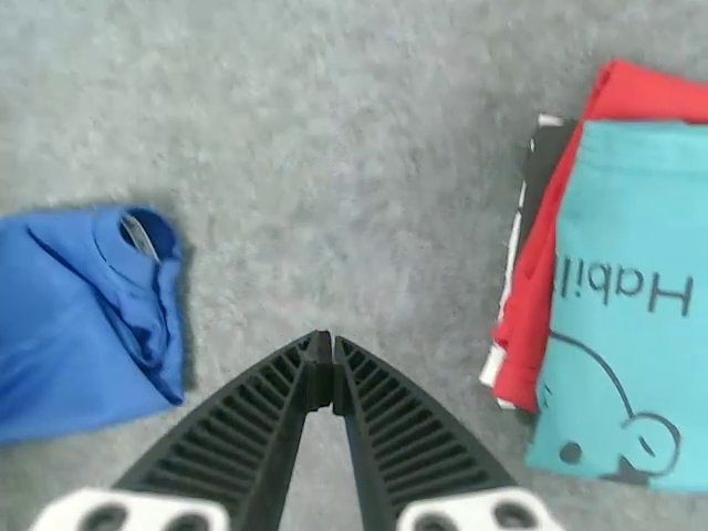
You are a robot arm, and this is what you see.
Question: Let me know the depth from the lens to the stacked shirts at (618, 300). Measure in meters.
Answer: 0.226

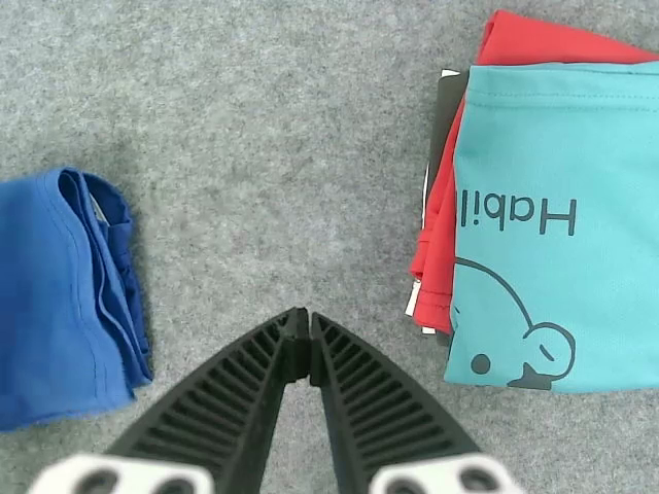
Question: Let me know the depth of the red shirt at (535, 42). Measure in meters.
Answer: 0.245

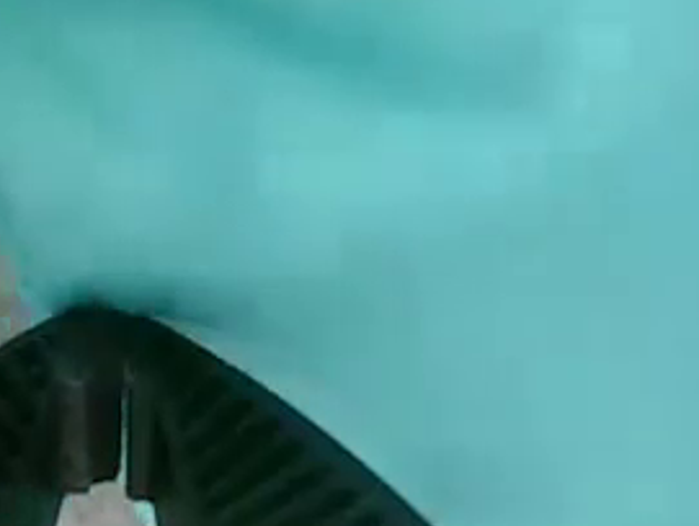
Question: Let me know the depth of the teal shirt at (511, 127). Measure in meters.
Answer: 0.130

